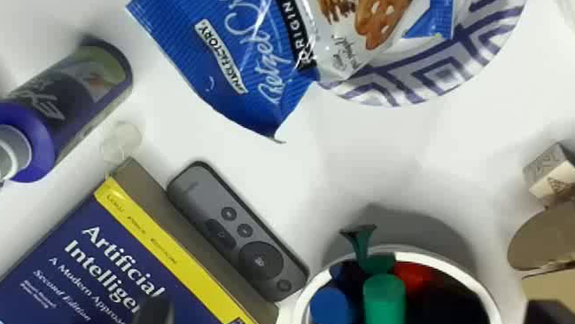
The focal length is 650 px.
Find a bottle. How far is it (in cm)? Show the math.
Position in the image: (34, 123)
Edges: (11, 92), (67, 152)
Size in pixels = √((67 - 11)² + (152 - 92)²) = 82 px
Actual size ≈ 4.6 cm
Distance = focal length × actual size / size in pixels = 650 × 4.6 / 82 = 36.5 cm
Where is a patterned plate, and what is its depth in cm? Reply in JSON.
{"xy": [407, 77], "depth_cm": 41.4}
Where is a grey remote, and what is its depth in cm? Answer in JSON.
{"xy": [203, 197], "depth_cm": 52.3}
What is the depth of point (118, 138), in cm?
51.7
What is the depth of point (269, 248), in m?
0.535
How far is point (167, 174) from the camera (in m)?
0.528
